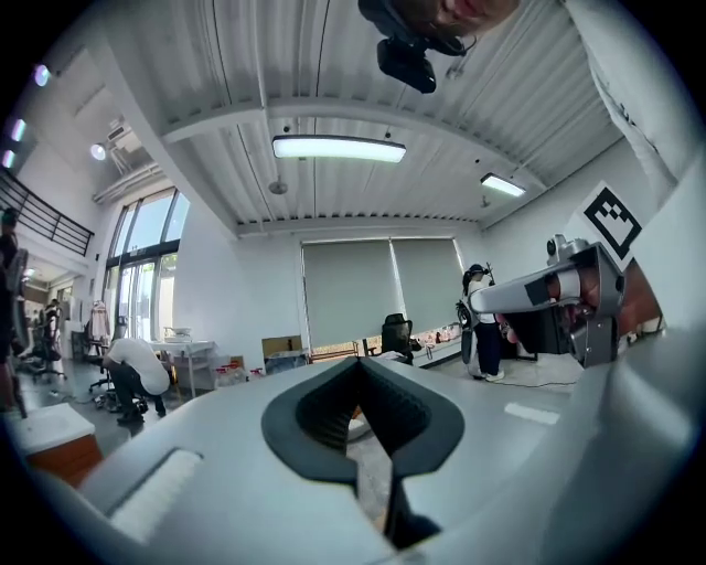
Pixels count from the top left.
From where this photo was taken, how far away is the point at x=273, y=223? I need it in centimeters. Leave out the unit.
252.2
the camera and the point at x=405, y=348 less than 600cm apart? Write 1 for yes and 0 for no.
1
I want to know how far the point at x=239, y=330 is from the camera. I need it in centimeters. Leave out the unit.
213.3
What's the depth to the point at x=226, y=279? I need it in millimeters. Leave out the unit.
2256
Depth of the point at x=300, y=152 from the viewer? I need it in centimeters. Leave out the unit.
113.5
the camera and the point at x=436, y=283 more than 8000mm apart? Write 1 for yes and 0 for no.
0
